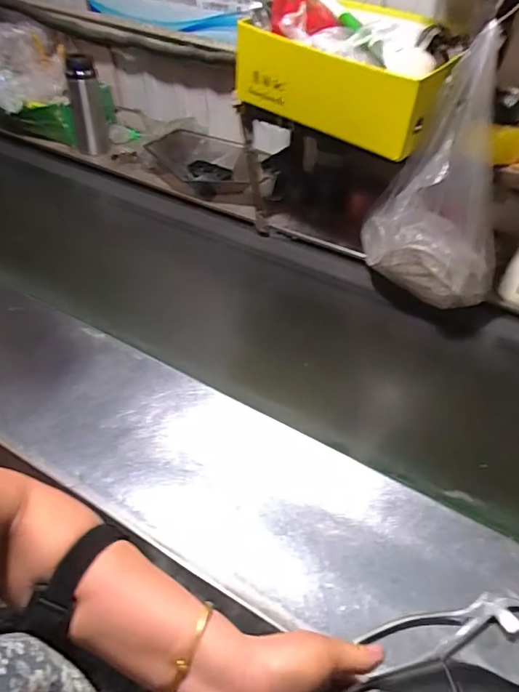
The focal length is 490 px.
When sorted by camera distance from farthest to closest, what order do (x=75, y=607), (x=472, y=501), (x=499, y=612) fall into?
(x=472, y=501), (x=499, y=612), (x=75, y=607)

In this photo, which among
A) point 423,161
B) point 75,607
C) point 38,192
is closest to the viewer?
point 75,607

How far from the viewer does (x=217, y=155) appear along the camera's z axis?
1288mm

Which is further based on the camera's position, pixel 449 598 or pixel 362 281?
pixel 362 281

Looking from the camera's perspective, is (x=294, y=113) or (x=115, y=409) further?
(x=294, y=113)

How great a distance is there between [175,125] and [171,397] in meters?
0.83

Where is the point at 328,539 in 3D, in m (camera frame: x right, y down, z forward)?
(0.080, 0.225, 0.573)

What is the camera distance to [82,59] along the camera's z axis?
1180 millimetres

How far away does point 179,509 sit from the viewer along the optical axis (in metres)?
0.59

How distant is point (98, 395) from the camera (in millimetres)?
704

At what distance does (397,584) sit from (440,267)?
1.542 feet

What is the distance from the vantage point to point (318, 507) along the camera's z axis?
23.64 inches

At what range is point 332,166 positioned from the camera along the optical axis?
3.600 ft

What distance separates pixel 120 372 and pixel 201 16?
878mm

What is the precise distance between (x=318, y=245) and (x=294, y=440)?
1.732ft

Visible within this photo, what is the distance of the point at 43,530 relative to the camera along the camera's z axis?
1.222 feet

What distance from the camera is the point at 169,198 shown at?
117.8cm

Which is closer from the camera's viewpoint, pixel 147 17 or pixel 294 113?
pixel 294 113

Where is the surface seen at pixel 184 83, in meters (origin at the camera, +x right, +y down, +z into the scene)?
(-0.186, -0.649, 1.223)

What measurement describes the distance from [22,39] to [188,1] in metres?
0.50

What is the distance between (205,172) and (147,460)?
2.513ft

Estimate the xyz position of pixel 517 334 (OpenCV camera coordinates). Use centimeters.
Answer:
(46.9, -2.2, 89.6)

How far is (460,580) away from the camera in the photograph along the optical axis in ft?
1.78
